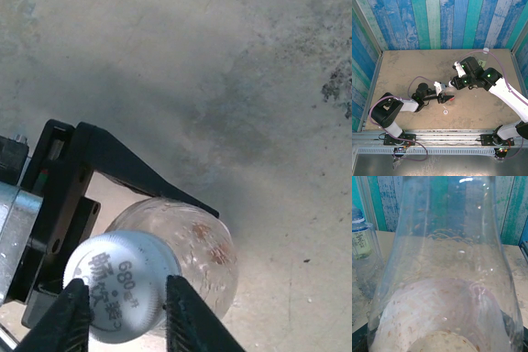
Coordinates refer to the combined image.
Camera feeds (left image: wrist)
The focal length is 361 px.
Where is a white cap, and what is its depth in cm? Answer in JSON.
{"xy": [121, 297], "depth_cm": 9.9}
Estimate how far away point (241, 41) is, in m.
0.370
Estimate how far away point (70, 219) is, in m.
0.199
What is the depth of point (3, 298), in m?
0.123
